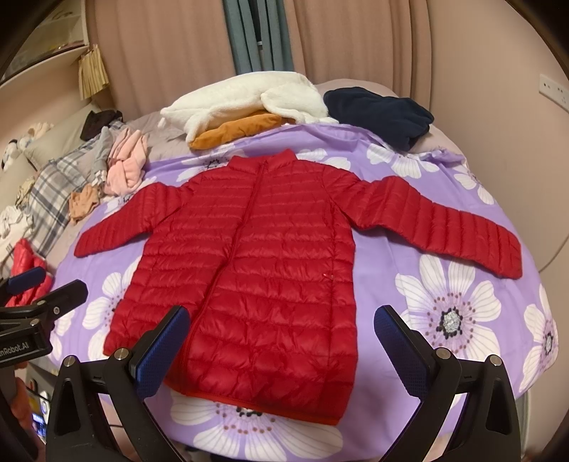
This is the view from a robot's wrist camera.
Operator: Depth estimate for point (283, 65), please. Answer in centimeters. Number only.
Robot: 95.1
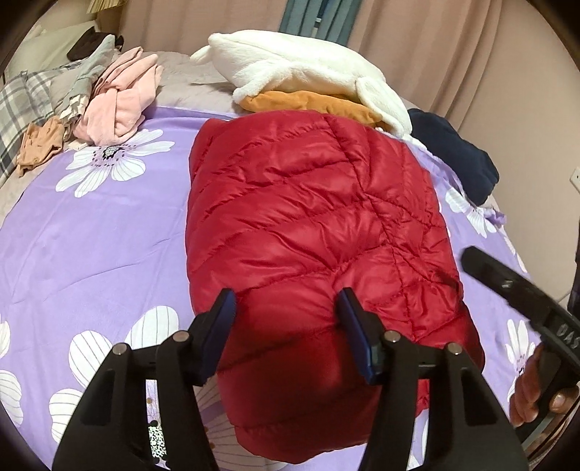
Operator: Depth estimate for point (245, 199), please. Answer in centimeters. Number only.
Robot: 13.7
